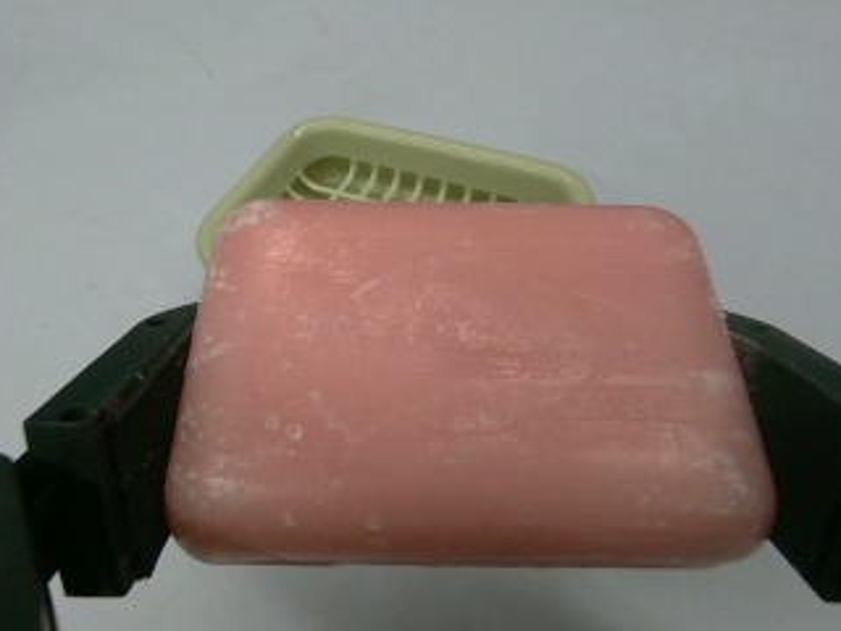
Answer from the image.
The actual length of the pink soap bar is close to 7.0 centimeters.
The estimated width of the pink soap bar is 4.8 centimeters.
The camera is separated from the pink soap bar by 6.9 centimeters.
